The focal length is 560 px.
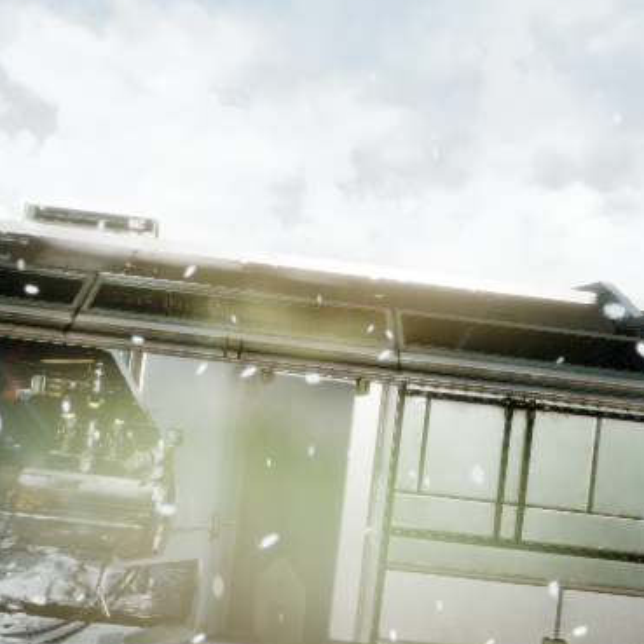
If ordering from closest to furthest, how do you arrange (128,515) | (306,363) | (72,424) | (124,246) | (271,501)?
(271,501) < (306,363) < (124,246) < (128,515) < (72,424)

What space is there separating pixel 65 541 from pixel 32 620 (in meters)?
3.77

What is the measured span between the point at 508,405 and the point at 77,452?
36.9 feet

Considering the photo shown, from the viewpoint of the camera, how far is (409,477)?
18.4ft

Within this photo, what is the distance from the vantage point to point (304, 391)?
574 centimetres

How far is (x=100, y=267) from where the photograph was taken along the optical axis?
779 cm

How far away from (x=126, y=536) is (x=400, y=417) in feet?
19.8

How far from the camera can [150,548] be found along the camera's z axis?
4.89 m

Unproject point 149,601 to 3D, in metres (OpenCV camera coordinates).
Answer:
(-1.90, 3.07, 5.81)

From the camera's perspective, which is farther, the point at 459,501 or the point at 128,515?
the point at 128,515

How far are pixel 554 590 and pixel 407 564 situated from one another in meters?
1.52

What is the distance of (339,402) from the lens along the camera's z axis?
18.9 feet

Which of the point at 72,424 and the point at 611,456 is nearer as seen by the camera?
the point at 611,456

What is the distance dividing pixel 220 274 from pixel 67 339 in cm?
279

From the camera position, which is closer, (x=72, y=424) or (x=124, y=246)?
(x=124, y=246)

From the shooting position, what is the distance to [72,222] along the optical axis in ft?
36.8

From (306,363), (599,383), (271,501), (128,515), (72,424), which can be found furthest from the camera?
(72,424)

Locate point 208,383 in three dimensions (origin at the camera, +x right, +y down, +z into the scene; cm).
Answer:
(-108, 59, 522)

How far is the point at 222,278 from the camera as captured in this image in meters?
8.02

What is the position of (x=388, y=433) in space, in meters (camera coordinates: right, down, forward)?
(0.68, 1.18, 5.77)

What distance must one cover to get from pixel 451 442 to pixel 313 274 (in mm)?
3731

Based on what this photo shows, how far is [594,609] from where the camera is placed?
18.5ft

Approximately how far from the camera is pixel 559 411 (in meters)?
5.79
